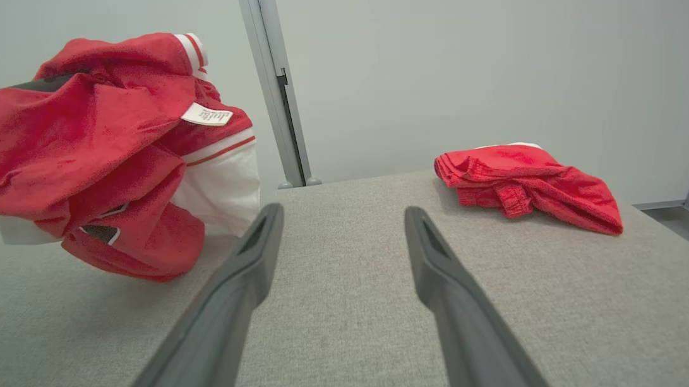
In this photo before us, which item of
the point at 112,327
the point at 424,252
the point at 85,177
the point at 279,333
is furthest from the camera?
the point at 112,327

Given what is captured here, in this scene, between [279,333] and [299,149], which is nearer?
[279,333]

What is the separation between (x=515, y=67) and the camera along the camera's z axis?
615 mm

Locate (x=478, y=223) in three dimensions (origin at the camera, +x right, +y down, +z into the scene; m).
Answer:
(0.134, 0.030, 0.307)

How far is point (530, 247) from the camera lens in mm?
270

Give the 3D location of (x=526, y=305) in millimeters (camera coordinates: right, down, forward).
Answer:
(133, 82, 220)

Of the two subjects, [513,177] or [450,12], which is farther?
[450,12]

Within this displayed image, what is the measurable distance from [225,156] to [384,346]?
0.182m

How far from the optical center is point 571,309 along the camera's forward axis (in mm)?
211

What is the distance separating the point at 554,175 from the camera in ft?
0.925

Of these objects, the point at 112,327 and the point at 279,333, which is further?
the point at 112,327

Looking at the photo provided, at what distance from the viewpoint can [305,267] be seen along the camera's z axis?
0.280m

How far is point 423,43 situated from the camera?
1.970 ft

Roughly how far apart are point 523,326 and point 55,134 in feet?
1.080

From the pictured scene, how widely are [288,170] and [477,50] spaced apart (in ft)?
1.568

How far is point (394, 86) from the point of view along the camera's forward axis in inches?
25.23

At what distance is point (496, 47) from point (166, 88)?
609 millimetres

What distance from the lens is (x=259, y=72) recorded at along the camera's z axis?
63.4cm

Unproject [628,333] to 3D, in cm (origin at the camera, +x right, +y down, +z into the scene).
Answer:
(18.5, 9.1, 19.0)

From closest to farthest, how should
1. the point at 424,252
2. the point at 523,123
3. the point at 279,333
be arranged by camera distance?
the point at 424,252 → the point at 279,333 → the point at 523,123

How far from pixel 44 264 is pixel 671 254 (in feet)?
2.102

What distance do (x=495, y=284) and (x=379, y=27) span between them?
0.527 m

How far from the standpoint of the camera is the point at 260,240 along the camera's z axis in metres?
0.088
